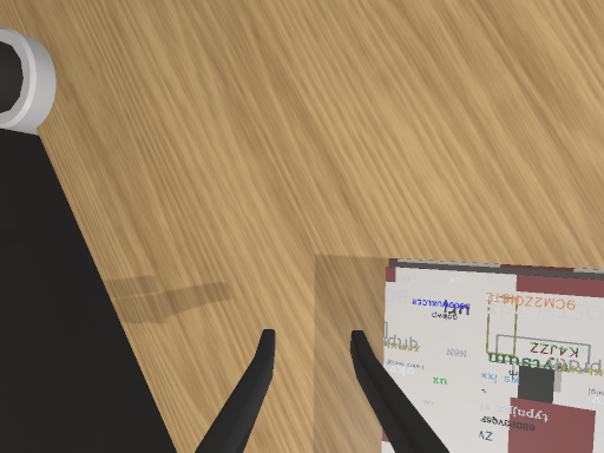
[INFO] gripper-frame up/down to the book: 16mm down.
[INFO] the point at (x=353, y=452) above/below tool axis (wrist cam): 128mm down.
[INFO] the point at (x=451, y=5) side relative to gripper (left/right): Right.
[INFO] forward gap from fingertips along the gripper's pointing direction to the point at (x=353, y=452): 40mm.
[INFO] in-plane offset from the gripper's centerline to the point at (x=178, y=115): 104mm left, 108mm up.
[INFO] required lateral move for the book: Right.
